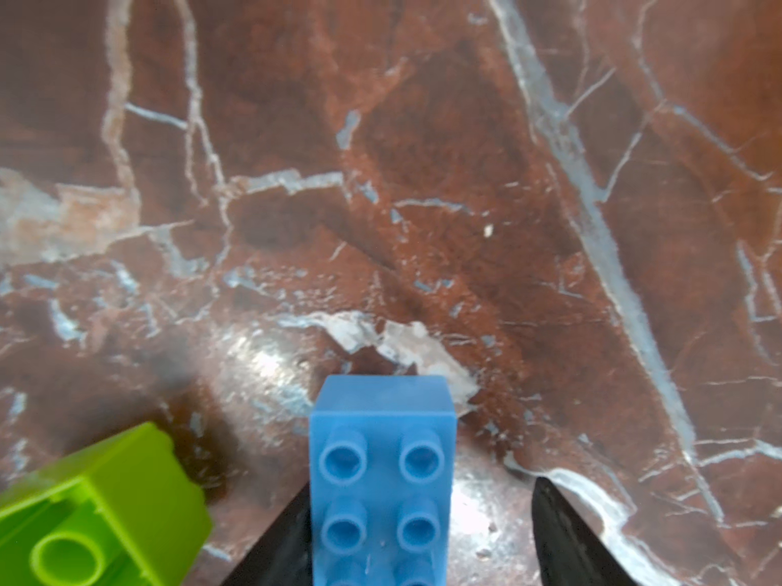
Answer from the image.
Input: Looking from the camera, should the label 'the lime green square brick located at <84, 529> is on the left of the light blue brick located at <383, 492>' be rejected?
A. no
B. yes
Output: A
Input: If the lime green square brick located at <84, 529> were packed so it is in the same image column as the light blue brick located at <383, 492>, would that mean pushing it right?
A. yes
B. no
Output: A
